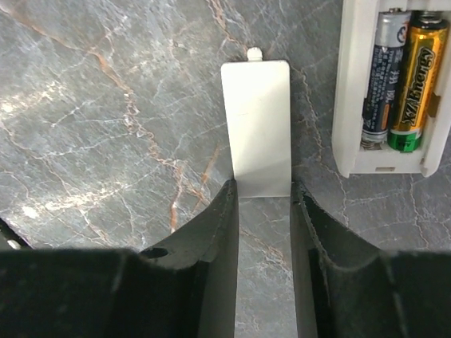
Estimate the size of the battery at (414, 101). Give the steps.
Physical span ≈ 4.4 cm
Opposite edges: (405, 151), (432, 11)
Span in pixels = √((432 - 405)² + (151 - 11)²) = 143 px
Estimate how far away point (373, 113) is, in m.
0.110
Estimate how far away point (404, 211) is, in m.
0.159
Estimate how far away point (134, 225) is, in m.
0.167
